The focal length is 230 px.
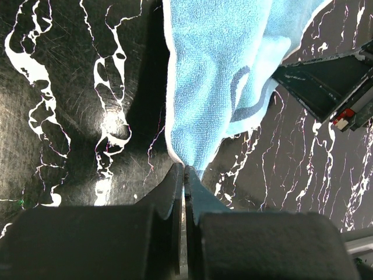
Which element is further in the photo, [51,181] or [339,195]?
[339,195]

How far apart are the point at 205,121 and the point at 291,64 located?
138 mm

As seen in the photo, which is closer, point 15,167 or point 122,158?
point 15,167

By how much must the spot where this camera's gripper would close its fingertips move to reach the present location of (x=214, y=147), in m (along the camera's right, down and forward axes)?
(0.022, -0.015, 0.015)

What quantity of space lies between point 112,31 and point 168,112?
83mm

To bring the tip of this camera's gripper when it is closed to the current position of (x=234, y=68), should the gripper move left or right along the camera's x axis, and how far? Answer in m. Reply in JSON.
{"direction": "right", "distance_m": 0.039}

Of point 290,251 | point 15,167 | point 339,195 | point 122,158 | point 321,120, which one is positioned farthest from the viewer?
point 339,195

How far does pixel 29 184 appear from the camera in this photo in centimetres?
16.5

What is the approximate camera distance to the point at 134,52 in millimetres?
187

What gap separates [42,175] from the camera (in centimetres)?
16.8

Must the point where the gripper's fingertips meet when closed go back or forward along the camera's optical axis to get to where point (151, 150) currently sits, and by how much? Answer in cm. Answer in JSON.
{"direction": "forward", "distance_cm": 5.9}

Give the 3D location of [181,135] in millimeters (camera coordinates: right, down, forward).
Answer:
(-4, -4, 155)

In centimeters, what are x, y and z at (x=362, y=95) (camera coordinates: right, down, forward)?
(15.0, -4.0, 19.2)

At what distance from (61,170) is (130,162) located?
2.12 inches

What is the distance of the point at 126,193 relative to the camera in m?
0.202

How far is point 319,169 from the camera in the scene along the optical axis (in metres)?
0.349

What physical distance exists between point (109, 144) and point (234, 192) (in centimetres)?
15.5

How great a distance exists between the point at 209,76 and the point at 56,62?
0.110m

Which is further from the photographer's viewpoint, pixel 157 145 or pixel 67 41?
pixel 157 145

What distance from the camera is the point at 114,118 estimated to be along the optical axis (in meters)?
0.188

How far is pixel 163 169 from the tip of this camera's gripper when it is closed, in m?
0.071

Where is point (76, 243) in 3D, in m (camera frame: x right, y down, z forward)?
(-0.015, 0.014, 0.031)

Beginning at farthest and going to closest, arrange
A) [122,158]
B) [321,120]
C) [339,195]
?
[339,195], [321,120], [122,158]

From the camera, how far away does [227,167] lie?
256 mm

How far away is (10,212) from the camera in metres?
0.162

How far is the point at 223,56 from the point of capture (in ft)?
0.572

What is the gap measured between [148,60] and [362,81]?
0.600ft
